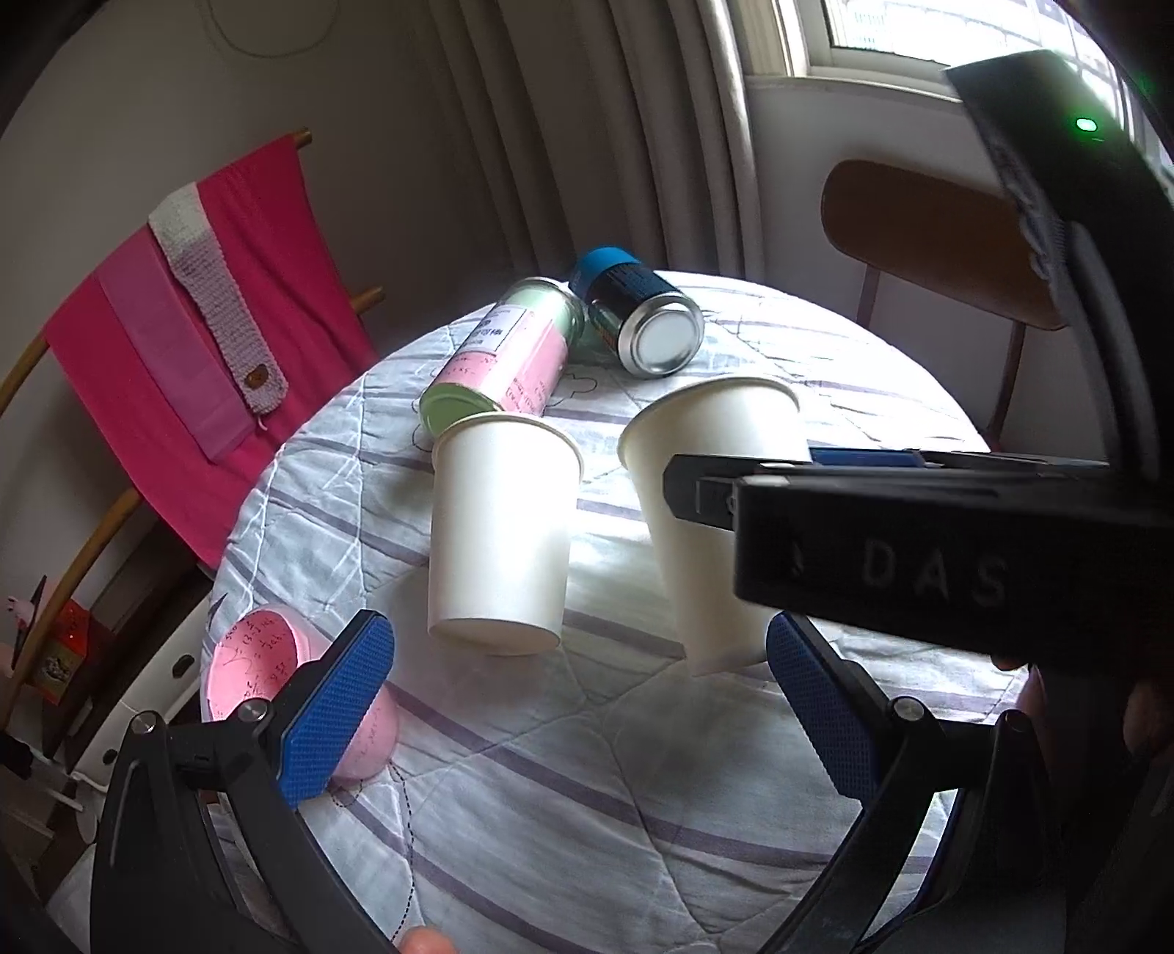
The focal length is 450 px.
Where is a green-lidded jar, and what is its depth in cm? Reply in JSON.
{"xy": [511, 359], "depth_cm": 25.4}
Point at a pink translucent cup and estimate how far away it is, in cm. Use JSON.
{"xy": [258, 654], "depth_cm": 15.6}
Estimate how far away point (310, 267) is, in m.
0.802
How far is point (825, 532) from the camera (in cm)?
5.7
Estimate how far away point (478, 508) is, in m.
0.173
